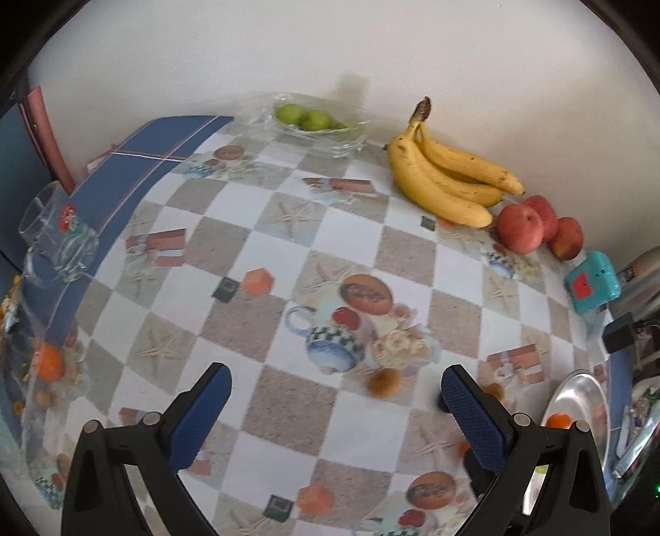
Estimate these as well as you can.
Between the spot at pixel [231, 161] and the spot at pixel [470, 431], the lens is nearest to the spot at pixel [470, 431].
Measured from the camera, the closer of the spot at pixel [206, 322] and the spot at pixel [463, 379] is the spot at pixel [463, 379].
The estimated depth of the spot at pixel [327, 362] from the camera is 8 inches.
The estimated distance from the spot at pixel [367, 150] to the spot at pixel [473, 262] is 9 inches.
From the viewpoint of this photo, the spot at pixel [367, 150] is 14 inches away.
Looking through the camera, the spot at pixel [473, 262] is about 11 inches away.
